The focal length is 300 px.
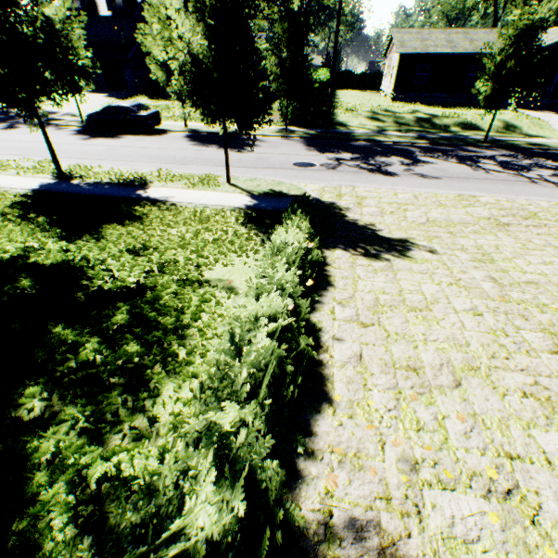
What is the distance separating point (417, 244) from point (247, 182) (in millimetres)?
6555

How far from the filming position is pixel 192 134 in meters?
19.1

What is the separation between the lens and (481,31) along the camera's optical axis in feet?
103

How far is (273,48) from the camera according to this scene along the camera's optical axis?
630 inches

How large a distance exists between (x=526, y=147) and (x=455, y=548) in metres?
21.8

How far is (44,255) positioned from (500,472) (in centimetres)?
763

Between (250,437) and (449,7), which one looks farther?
(449,7)

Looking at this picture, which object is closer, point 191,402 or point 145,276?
point 191,402

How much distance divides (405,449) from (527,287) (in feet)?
15.2

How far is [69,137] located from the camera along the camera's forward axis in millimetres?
17670

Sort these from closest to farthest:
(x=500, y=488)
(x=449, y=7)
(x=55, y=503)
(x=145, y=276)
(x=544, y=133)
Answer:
1. (x=55, y=503)
2. (x=500, y=488)
3. (x=145, y=276)
4. (x=544, y=133)
5. (x=449, y=7)

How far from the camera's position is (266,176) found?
11938mm

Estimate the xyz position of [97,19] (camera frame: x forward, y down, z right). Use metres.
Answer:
(32.28, -28.53, -19.95)

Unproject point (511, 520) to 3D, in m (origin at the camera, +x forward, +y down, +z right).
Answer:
(2.35, 1.89, 1.81)

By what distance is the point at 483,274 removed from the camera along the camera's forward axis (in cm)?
594

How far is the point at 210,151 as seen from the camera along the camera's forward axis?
15378 mm

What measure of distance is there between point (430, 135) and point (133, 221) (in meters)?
19.9

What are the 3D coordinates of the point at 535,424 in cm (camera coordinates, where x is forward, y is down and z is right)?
(309, 149, 264)

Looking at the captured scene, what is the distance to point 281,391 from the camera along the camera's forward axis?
2.96m

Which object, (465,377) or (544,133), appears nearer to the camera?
(465,377)

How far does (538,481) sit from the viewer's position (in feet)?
8.55

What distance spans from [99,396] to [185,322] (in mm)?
1430

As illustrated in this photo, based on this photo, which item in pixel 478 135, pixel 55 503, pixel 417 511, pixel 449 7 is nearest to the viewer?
pixel 55 503
